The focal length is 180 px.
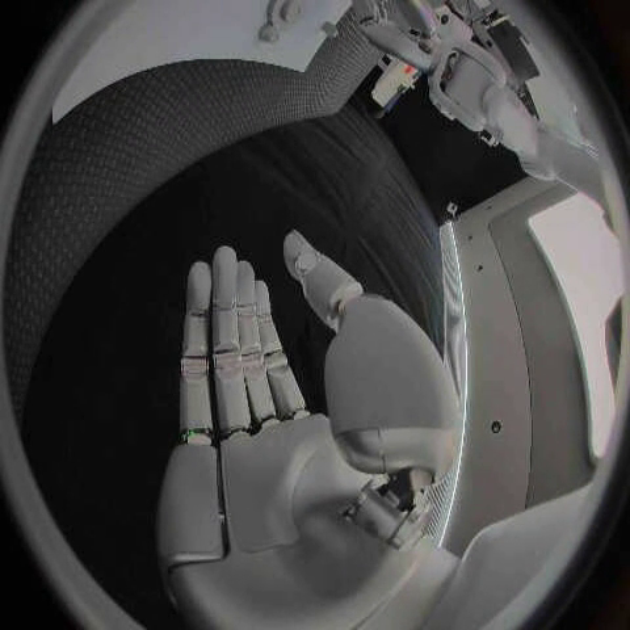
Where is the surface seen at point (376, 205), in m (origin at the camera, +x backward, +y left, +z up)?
(-1.204, -0.509, 0.671)

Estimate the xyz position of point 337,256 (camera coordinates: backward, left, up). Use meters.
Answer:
(-0.894, -0.148, 0.242)

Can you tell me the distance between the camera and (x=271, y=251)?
69.0 centimetres

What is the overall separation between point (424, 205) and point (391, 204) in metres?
1.174

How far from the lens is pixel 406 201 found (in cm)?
158.7

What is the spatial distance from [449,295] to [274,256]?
85.86 inches

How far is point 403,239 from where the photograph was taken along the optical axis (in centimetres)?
138.0

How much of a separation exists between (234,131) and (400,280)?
4.285ft

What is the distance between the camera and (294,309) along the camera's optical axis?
702 millimetres

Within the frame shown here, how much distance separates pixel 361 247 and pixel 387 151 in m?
1.457

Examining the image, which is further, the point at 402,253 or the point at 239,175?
the point at 402,253

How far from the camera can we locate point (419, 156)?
1830mm

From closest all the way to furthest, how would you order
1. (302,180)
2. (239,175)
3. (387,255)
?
(239,175) < (302,180) < (387,255)

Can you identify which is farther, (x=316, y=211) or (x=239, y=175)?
(x=316, y=211)

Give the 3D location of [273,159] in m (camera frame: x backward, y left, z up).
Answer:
(-0.754, 0.182, 0.630)

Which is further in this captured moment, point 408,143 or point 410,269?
point 408,143

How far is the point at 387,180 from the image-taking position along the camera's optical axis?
4.657 feet

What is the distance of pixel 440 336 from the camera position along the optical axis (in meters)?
1.603

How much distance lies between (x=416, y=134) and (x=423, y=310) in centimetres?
196.0

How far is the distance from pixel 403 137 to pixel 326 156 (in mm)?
1790

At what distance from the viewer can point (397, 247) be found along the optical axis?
1.280 metres

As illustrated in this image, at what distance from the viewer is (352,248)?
3.182 ft

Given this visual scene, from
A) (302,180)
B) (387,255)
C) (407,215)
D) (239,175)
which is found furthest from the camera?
(407,215)
